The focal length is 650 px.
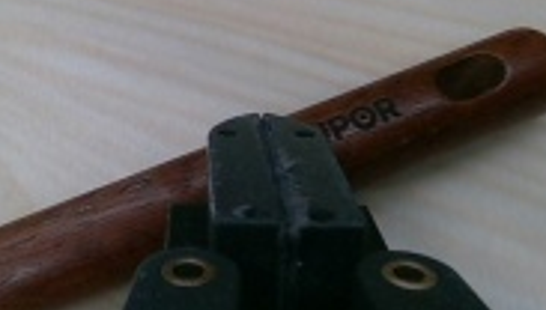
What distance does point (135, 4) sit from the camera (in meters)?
0.155

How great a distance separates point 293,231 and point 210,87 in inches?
2.99

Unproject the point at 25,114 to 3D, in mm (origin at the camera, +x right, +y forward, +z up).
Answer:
(-55, 139, 9)

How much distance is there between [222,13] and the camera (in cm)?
15.4

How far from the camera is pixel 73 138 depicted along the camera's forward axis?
0.449 feet

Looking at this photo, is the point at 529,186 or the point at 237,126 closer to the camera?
the point at 237,126

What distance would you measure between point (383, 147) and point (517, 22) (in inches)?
2.26

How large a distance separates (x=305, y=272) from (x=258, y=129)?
28 mm

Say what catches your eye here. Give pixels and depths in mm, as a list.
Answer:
- brown wooden handle (102, 228): 94 mm

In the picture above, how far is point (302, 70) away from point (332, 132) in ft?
0.146

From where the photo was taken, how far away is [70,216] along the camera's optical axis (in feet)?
0.310

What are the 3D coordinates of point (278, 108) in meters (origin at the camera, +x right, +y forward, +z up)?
(0.001, 0.141, 0.010)

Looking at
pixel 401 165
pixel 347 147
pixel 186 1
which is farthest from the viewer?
pixel 186 1

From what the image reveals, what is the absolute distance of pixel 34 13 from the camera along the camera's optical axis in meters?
0.154

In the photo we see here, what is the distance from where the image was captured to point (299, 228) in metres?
0.072

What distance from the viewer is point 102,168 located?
13.3cm

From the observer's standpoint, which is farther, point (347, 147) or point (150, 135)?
point (150, 135)

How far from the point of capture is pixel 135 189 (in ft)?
0.311
